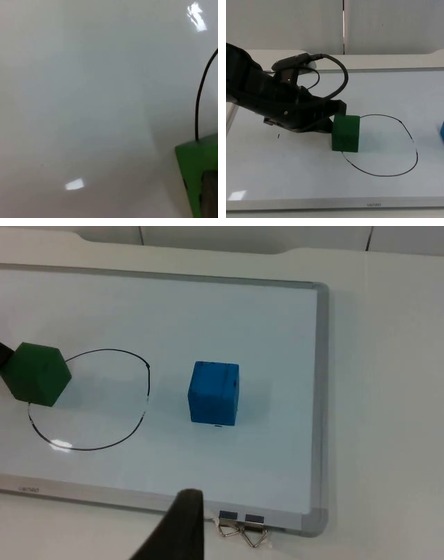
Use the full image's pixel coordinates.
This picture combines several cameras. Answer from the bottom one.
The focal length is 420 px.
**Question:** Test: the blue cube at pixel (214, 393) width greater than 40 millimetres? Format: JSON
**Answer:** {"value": true}

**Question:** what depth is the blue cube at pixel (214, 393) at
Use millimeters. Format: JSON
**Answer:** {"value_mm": 435}

